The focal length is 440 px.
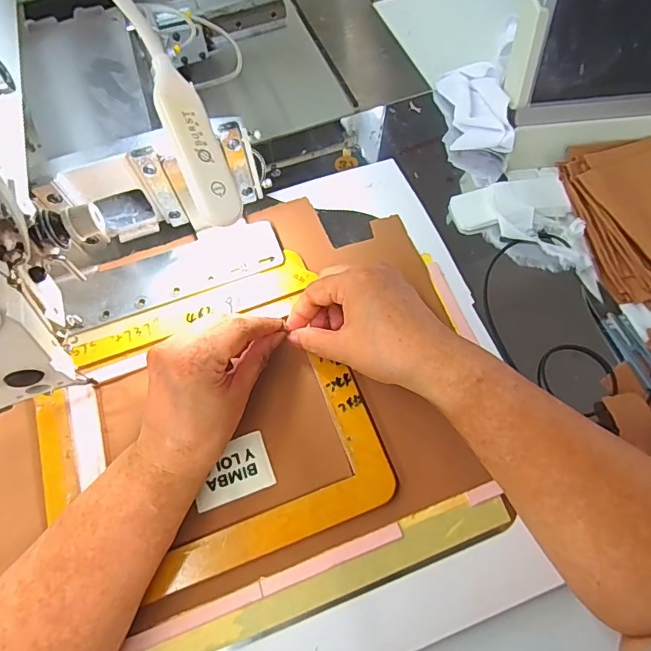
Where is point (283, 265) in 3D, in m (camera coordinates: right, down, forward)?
(-0.036, -0.052, 0.379)

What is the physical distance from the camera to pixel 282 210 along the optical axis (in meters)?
0.416

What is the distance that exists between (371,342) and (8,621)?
25.3 centimetres

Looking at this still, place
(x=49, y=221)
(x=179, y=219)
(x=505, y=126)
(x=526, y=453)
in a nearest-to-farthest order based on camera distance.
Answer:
(x=49, y=221) → (x=526, y=453) → (x=179, y=219) → (x=505, y=126)

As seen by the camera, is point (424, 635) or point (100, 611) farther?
point (424, 635)

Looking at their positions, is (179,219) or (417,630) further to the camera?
(179,219)

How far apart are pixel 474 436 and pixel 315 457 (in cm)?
11.5

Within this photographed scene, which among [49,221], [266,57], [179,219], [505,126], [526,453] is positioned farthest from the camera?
[266,57]

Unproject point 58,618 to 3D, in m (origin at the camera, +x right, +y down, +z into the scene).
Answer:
(-0.145, 0.159, 0.237)

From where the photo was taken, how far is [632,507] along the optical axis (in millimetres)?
241

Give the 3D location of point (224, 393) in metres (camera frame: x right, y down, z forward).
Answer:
(-0.068, 0.046, 0.292)

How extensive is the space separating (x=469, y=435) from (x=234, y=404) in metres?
0.157

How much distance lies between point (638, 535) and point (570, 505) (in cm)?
3.4

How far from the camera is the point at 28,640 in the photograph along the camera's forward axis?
23.0 centimetres

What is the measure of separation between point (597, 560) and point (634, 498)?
4.1 cm

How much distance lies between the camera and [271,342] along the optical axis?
32.7 cm

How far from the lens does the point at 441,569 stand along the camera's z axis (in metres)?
0.296

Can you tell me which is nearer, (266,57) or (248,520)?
(248,520)

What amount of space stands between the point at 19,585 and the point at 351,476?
205 millimetres

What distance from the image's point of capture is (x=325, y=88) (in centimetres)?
48.7

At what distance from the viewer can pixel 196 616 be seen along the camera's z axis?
0.936 feet

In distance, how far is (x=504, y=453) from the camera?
0.878 ft

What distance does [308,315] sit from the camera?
33.4 cm
